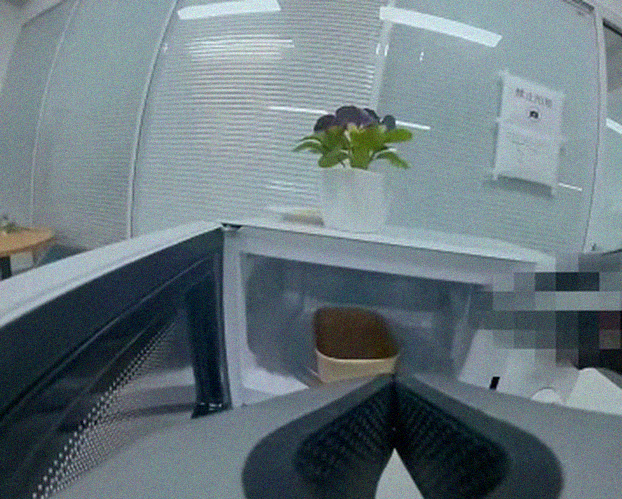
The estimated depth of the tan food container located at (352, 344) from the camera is 44.1 centimeters.
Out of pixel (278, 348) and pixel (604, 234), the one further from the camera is pixel (604, 234).
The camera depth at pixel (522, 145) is 81.1 centimeters.
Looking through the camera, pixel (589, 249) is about 77.4 centimeters away.
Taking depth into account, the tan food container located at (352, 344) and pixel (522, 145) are 105.9 centimeters apart.
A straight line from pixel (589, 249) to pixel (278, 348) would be 138.3 centimeters long.
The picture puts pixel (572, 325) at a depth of 9.0 centimeters.
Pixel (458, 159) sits 89.1 centimeters from the camera.
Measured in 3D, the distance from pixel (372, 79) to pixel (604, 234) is 154.1 centimeters.
